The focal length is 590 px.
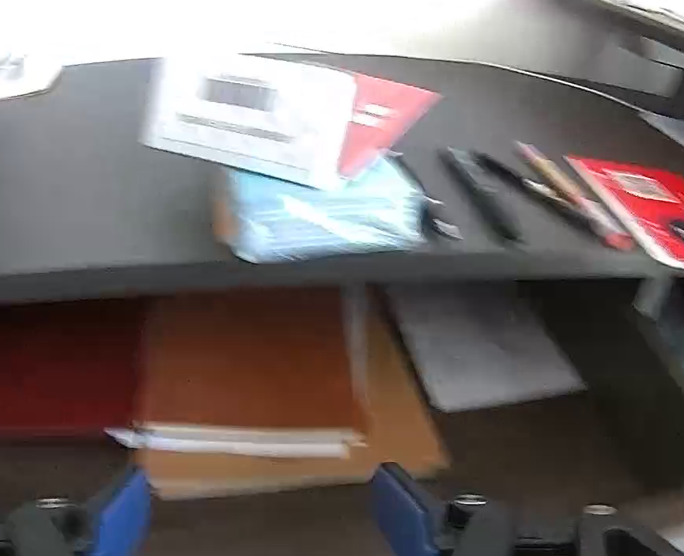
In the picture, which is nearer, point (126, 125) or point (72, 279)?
point (72, 279)

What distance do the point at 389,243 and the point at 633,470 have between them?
0.247 metres

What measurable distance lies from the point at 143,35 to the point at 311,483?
1.903 ft

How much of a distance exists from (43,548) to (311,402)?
329 mm

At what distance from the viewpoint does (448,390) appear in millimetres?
430

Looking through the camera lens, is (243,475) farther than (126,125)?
No

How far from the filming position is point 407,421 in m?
0.405

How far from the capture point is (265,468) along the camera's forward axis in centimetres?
35.2

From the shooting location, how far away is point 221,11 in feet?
2.208

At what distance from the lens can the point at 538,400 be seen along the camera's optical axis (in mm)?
432

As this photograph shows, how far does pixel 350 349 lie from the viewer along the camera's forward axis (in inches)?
17.79

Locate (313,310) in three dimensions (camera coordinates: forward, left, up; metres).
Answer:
(0.488, 0.023, -0.027)

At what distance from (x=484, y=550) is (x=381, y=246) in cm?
25.0

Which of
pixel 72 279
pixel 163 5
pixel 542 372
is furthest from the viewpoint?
pixel 163 5

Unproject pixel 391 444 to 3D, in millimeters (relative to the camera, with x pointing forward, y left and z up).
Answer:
(384, -35, -111)

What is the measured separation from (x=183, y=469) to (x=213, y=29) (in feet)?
1.821

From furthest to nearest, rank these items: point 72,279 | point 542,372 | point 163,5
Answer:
point 163,5
point 542,372
point 72,279

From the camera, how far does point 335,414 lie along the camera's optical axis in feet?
1.288

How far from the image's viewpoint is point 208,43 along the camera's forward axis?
0.693 m

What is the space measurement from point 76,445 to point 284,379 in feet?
0.505

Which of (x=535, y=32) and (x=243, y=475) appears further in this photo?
(x=535, y=32)

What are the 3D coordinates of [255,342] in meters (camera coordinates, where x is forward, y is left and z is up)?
(0.446, 0.066, -0.049)

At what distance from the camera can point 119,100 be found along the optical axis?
1.808 ft
